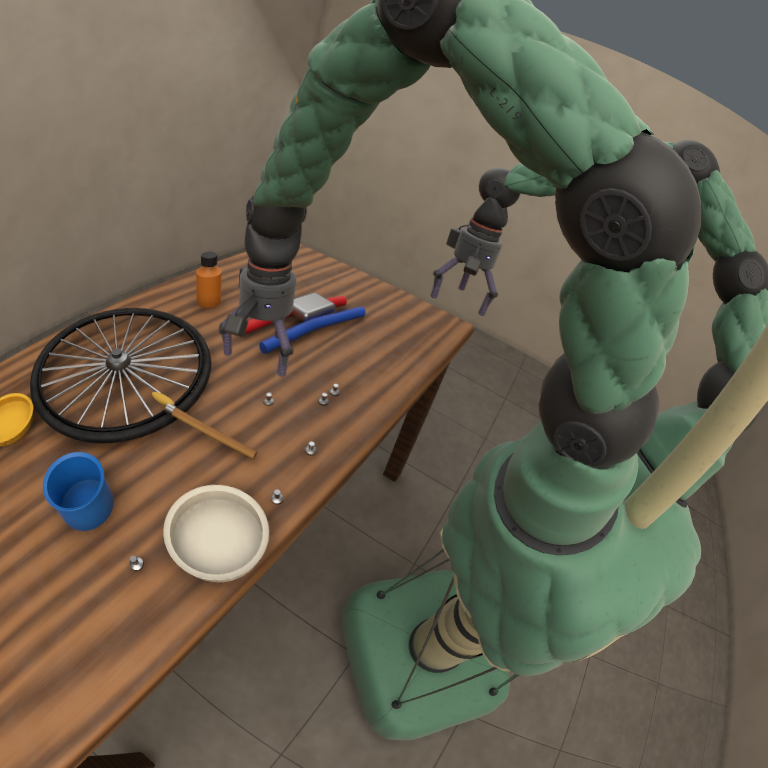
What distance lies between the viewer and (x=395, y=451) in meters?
1.564

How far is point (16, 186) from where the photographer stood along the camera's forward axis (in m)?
1.194

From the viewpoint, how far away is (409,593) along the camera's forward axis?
3.617 feet

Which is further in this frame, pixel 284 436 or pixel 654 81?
pixel 654 81

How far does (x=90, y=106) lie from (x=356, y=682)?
2.770 m

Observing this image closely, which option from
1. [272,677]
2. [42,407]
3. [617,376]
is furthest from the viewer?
[272,677]

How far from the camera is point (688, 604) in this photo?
139.2 cm

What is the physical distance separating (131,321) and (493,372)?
2.137 metres

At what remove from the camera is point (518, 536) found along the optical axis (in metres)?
0.420

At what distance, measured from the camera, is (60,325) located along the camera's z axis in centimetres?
183.9

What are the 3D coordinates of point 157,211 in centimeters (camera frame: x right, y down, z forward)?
(-146.5, -111.6, 212.2)

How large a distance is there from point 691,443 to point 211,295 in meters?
1.035

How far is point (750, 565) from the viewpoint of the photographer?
1.412m

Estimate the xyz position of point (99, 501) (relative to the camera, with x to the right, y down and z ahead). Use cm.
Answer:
(-41.8, 17.3, 46.4)

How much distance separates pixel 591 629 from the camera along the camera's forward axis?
35.4cm

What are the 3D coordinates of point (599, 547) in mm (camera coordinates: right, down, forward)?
(253, 192, 393)

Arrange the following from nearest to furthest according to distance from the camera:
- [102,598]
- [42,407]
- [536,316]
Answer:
[102,598] < [42,407] < [536,316]

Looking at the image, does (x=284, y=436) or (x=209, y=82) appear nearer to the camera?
(x=284, y=436)

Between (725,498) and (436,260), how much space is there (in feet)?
9.059

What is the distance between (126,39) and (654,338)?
8.337 ft

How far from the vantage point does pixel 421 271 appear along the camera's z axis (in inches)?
114.29

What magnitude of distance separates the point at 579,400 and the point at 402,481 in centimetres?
145.5
